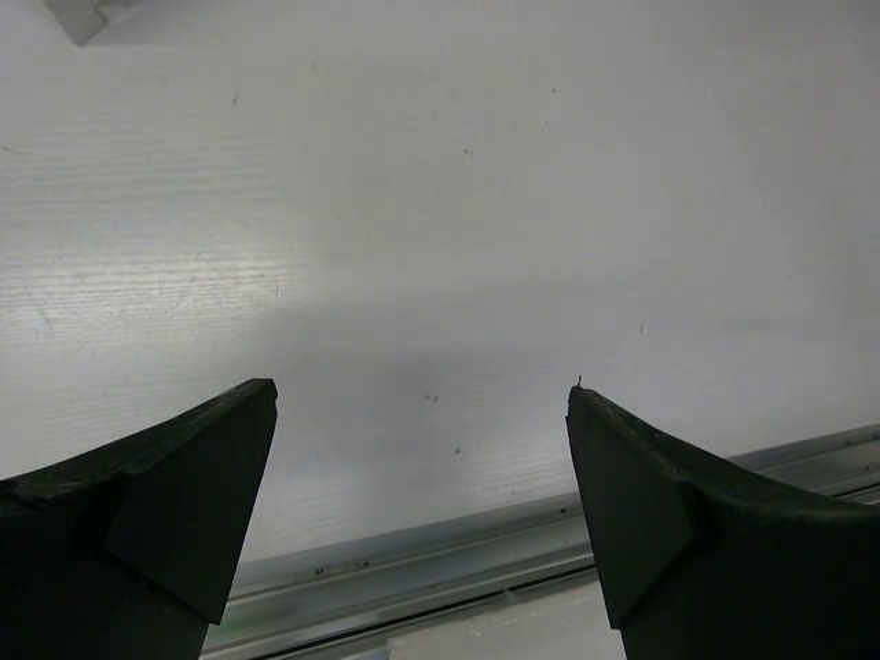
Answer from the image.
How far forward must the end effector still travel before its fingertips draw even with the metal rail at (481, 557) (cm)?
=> 3.4 cm
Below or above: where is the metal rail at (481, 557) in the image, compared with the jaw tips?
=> below
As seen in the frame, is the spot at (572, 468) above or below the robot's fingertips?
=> below
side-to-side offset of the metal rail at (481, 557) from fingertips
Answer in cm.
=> right: 3.4 cm
